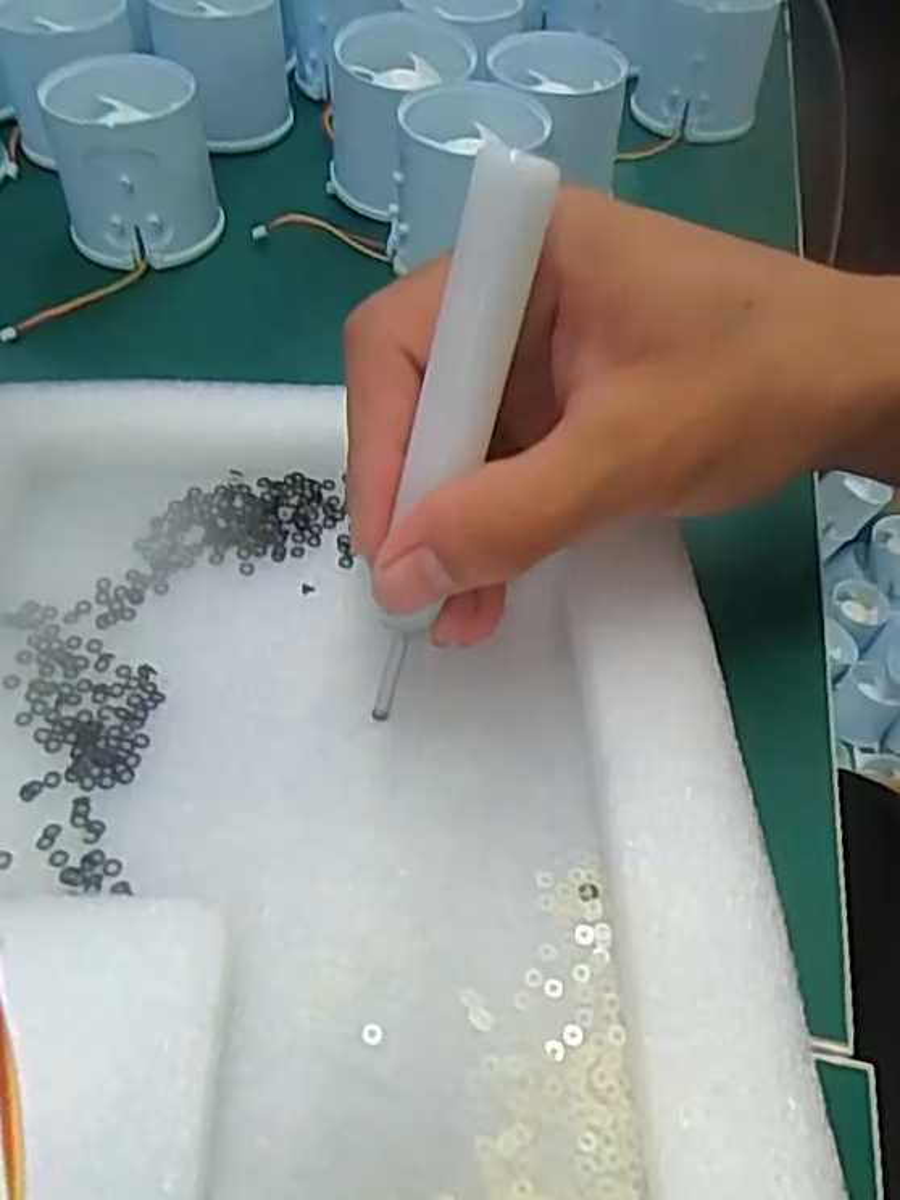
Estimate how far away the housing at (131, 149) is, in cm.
33.9
